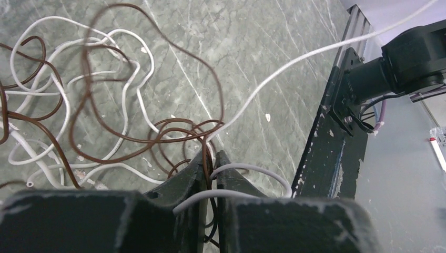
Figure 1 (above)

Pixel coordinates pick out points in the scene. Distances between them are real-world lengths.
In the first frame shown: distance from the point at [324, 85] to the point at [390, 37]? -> 37.6 centimeters
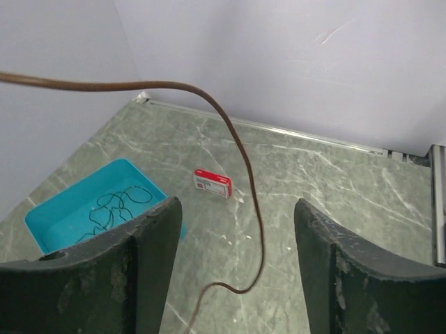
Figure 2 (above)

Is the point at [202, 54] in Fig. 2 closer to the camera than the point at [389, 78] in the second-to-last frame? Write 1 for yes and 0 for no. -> 0
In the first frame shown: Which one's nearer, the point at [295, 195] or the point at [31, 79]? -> the point at [31, 79]
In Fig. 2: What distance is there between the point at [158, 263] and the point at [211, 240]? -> 39.4 centimeters
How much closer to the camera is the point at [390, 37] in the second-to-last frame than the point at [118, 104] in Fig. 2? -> 17.1 centimeters
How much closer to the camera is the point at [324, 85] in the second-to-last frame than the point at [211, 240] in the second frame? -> 11.1 centimeters
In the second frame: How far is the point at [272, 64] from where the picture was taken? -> 61.2 centimeters
